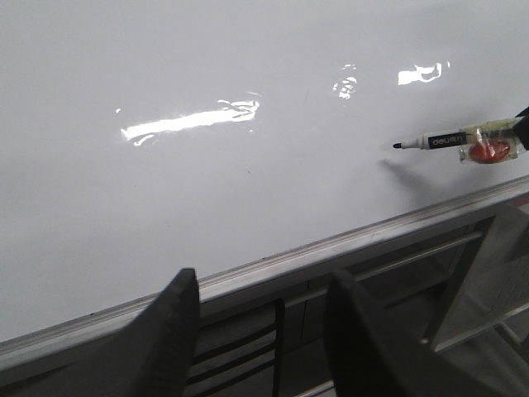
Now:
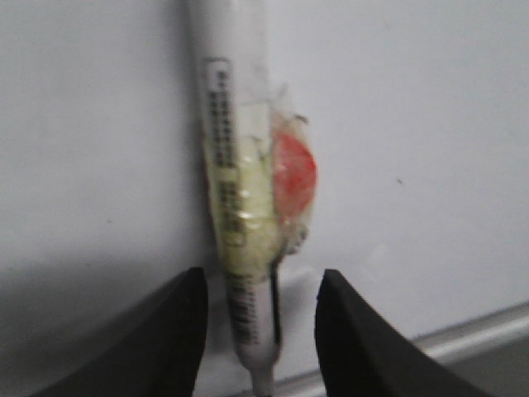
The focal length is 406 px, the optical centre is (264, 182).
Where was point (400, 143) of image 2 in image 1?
[247, 155]
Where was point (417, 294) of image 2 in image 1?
[272, 226]
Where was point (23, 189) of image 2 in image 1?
[109, 171]
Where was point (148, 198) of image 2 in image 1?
[152, 175]
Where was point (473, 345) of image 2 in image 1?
[306, 256]
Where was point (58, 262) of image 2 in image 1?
[118, 201]
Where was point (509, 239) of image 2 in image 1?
[309, 199]
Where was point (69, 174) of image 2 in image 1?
[125, 165]
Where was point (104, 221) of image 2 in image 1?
[135, 184]
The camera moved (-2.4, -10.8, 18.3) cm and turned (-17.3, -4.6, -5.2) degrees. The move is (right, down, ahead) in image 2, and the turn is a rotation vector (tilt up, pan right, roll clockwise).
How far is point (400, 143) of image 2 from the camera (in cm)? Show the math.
Match in image 1: (247, 155)
Lens distortion: small
Corrected for the turn = (247, 155) rotated by (17.3, 4.6, 5.2) degrees = (288, 25)
Disparity in y = 25 - 143 = -118 px
Pixels from centre = 25 - 182 = -157 px
Depth = (focal length * move down - pixels from centre * move ahead) / disparity = (406 * (-10.8) - (-157) * 18.3) / (-118) = (-4384.8 - (-2873.1)) / (-118) = -1511.7 / (-118) = 12.8 cm
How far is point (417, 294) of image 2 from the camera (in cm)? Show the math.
Match in image 1: (272, 226)
Lens distortion: small
Corrected for the turn = (272, 226) rotated by (17.3, 4.6, 5.2) degrees = (307, 104)
Disparity in y = 104 - 294 = -190 px
Pixels from centre = 104 - 182 = -78 px
Depth = (focal length * move down - pixels from centre * move ahead) / disparity = (406 * (-10.8) - (-78) * 18.3) / (-190) = (-4384.8 - (-1427.4)) / (-190) = -2957.4 / (-190) = 15.6 cm
